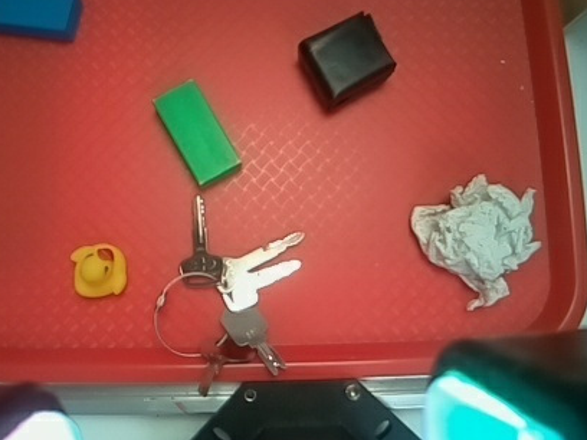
> camera to the block at (30, 12) distance pls
295 millimeters
> Is point (264, 66) out past 400 millimeters from the camera? Answer yes or no.
no
> Locate any keys and estimate the distance from the camera (millimetres).
(232, 283), 286 millimeters
> Camera distance of point (494, 246)?
295 millimeters
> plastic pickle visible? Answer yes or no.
no
